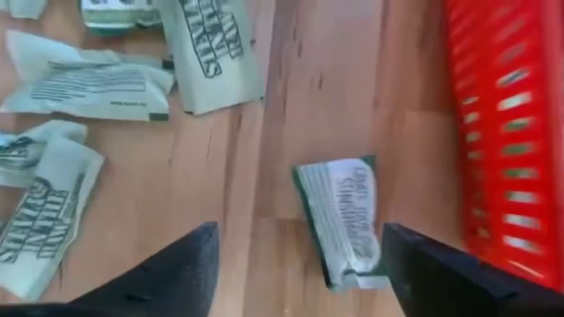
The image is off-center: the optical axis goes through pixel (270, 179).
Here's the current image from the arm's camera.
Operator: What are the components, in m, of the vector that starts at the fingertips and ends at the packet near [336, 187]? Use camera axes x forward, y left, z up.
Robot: (0.018, -0.014, 0.015)
